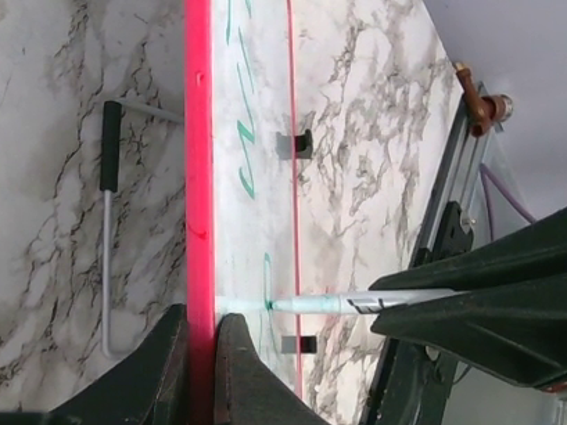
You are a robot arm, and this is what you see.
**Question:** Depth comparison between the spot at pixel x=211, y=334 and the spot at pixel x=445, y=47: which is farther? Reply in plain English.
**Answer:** It's the spot at pixel x=445, y=47.

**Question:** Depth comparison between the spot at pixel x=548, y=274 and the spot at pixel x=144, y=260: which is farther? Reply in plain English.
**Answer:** It's the spot at pixel x=144, y=260.

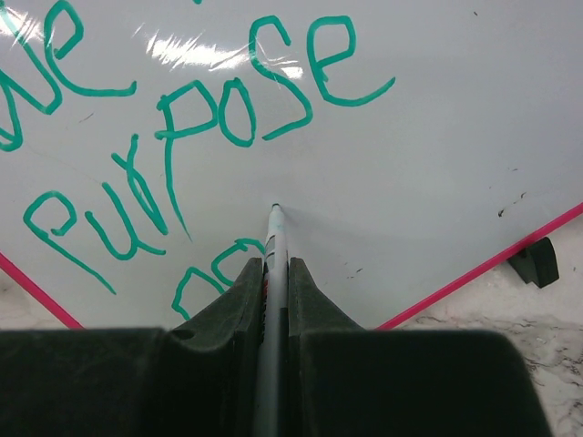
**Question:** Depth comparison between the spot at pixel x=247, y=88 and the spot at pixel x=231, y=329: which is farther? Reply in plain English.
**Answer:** It's the spot at pixel x=247, y=88.

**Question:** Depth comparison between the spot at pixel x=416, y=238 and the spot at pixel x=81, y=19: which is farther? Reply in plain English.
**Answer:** It's the spot at pixel x=416, y=238.

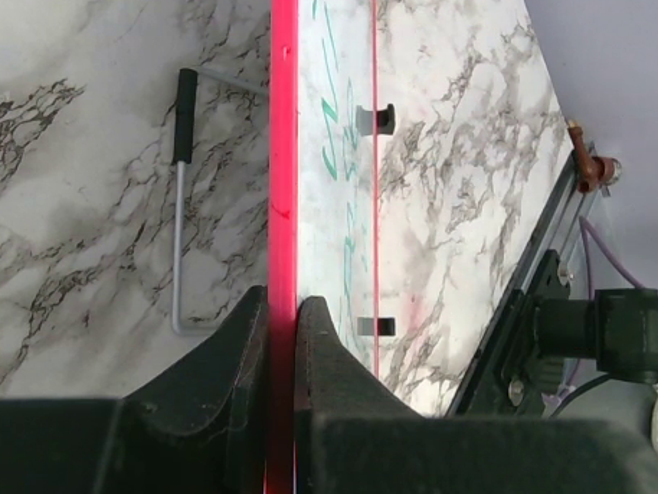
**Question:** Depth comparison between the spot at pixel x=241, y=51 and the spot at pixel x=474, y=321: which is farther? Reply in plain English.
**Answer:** It's the spot at pixel x=474, y=321.

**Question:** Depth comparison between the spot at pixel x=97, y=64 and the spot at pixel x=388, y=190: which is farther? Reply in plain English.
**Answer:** It's the spot at pixel x=388, y=190.

